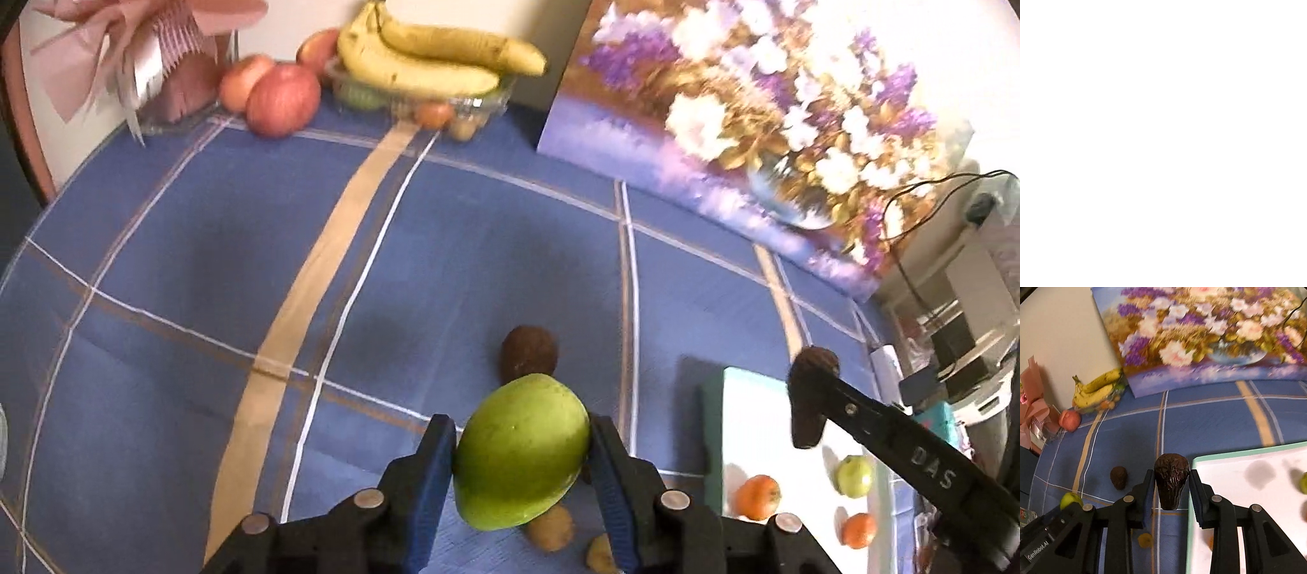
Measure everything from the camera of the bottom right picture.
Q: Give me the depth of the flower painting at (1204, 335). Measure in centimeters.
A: 25.1 centimeters
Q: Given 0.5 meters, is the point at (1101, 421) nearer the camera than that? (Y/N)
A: Y
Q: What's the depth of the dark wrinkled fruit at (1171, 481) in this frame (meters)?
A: 0.106 meters
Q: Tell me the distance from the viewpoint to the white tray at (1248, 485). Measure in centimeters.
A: 16.8 centimeters
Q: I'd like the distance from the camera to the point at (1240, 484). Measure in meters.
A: 0.175 meters
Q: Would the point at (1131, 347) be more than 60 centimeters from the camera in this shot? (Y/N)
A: N
